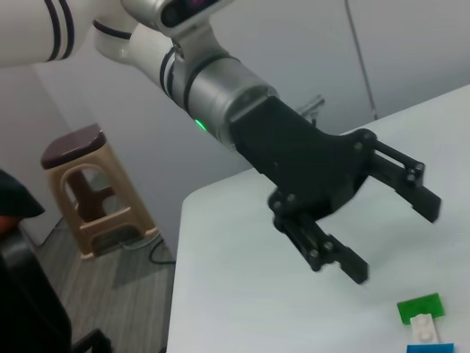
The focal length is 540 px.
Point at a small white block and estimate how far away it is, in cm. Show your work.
Location: (425, 334)
Edges: (413, 331), (434, 328)
Span in pixels = sqrt((434 - 413)**2 + (331 - 328)**2) = 21 px
Physical span ~ 1.5 cm
Distance from the camera = focal length * physical span / span in pixels = 540 * 1.5 / 21 = 38.6 cm
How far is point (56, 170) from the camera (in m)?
1.965
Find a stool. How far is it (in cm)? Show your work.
Location: (100, 233)
Edges: (68, 134), (120, 244)
Span in pixels = sqrt((120 - 68)**2 + (244 - 134)**2) = 122 px
Physical span ~ 50.9 cm
Distance from the camera = focal length * physical span / span in pixels = 540 * 50.9 / 122 = 225.3 cm
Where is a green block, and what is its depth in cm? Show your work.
Location: (429, 304)
Edges: (400, 314), (441, 303)
Span in pixels = sqrt((441 - 400)**2 + (314 - 303)**2) = 42 px
Physical span ~ 3.1 cm
Distance from the camera = focal length * physical span / span in pixels = 540 * 3.1 / 42 = 39.9 cm
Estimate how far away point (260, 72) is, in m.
0.759
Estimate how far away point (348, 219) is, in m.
0.558
